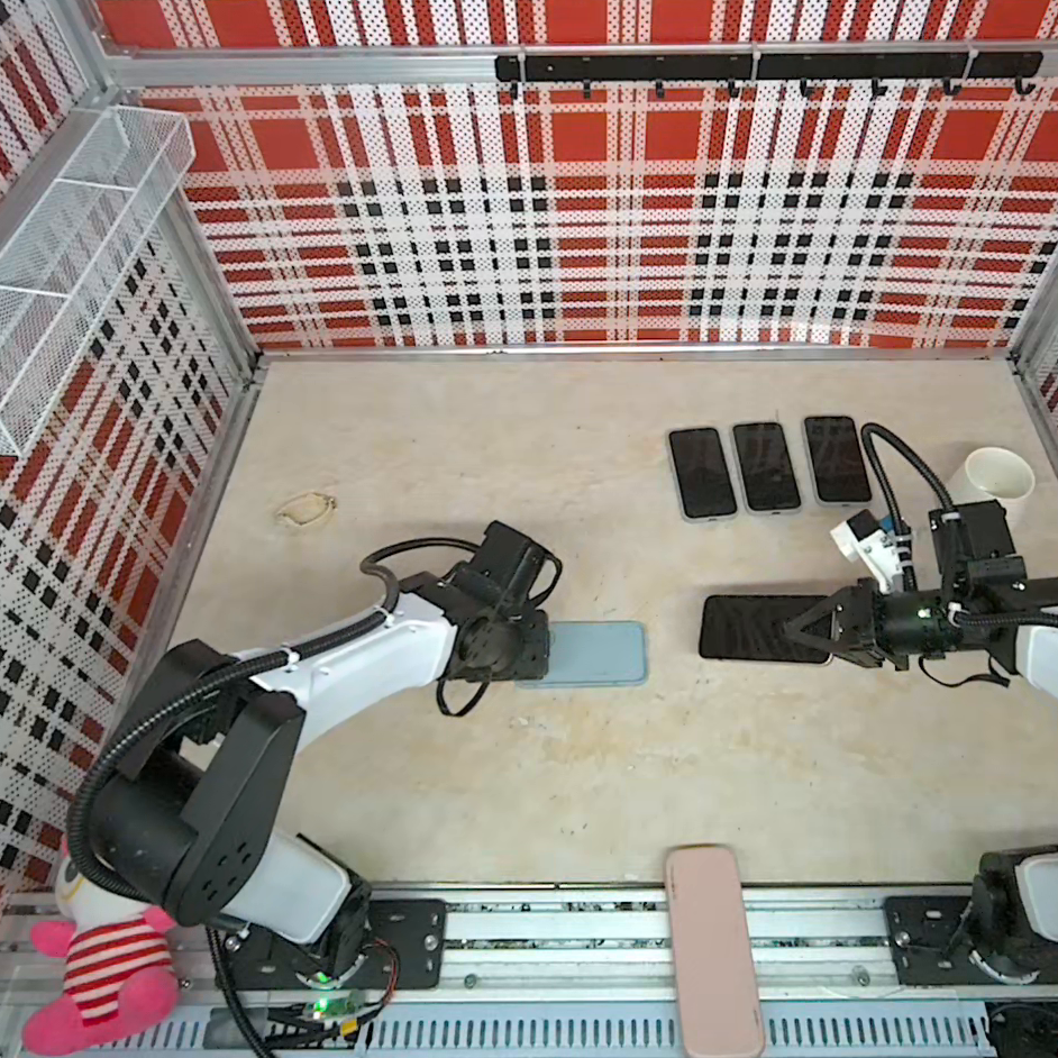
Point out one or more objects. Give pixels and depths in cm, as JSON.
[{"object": "black phone", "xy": [765, 456], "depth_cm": 117.6}, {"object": "blue case", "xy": [705, 491], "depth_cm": 107.1}, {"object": "pink phone on rail", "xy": [718, 985], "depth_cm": 71.1}, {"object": "aluminium base rail", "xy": [527, 982], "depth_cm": 74.4}]
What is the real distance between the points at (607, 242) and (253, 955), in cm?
90.0
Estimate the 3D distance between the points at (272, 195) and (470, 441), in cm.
40.6
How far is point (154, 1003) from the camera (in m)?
0.668
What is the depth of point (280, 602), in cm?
98.7
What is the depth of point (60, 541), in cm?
85.8
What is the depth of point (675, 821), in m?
0.820
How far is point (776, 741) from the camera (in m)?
0.874
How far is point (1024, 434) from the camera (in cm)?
114.3
